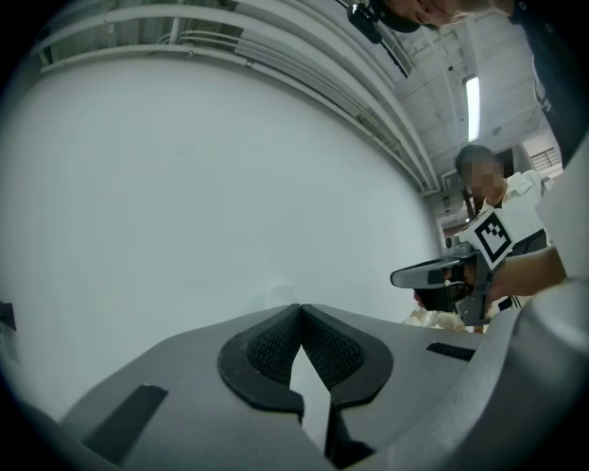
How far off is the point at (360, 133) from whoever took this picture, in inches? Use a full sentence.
Looking through the camera, the point at (360, 133) is about 53.8 in away.
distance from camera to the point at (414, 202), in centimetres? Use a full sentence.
The distance between the lens and the point at (414, 202) is 197.0 cm.
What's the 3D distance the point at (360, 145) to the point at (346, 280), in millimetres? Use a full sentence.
distance from the point at (360, 145) to the point at (346, 280) is roughly 1336 mm
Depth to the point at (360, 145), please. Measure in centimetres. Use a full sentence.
The distance from the camera to the point at (360, 145) is 121.7 cm.
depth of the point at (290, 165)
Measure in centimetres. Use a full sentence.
The estimated depth of the point at (290, 165) from the camera is 61.3 cm.
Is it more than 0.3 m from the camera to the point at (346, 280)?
yep
